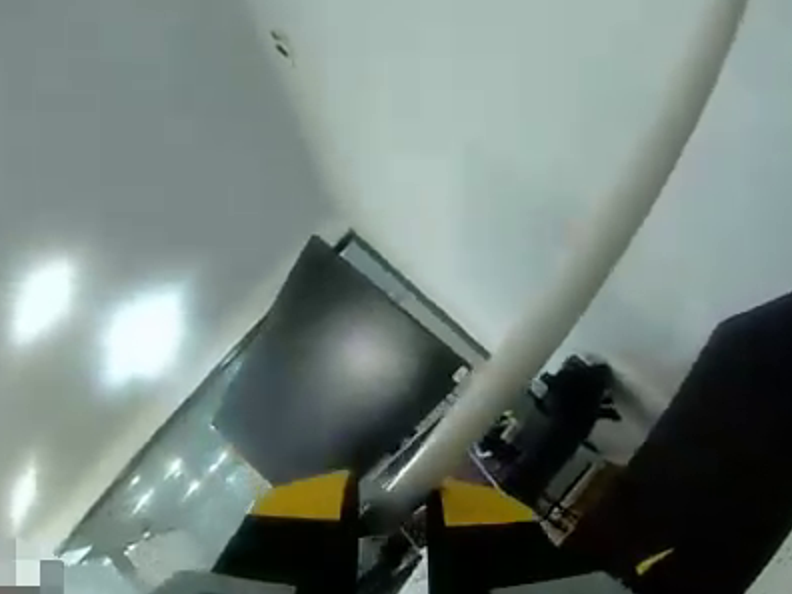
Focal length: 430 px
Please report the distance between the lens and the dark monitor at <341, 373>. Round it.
82 cm

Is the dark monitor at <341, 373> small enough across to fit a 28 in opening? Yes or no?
yes

